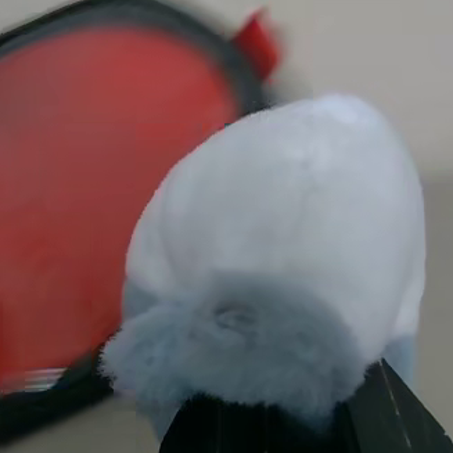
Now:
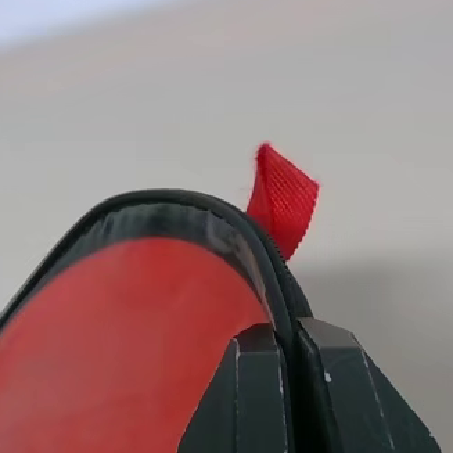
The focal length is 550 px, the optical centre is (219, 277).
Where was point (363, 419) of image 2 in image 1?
on the gripper
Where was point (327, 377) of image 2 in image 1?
on the gripper
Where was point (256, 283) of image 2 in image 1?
on the gripper
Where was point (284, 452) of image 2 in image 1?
on the gripper
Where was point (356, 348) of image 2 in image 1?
on the gripper
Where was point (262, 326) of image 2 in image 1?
on the gripper
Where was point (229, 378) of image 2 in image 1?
on the gripper
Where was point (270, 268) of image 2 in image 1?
on the gripper
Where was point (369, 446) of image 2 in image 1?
on the gripper
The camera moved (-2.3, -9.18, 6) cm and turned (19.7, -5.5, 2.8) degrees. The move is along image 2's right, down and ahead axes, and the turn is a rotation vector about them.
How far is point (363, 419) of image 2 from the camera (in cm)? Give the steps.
Same point in image 1: it moves with the camera, so can't triangulate
Estimated depth: about 6.8 cm
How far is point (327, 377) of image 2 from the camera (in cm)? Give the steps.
Same point in image 1: it moves with the camera, so can't triangulate
Estimated depth: about 7.3 cm
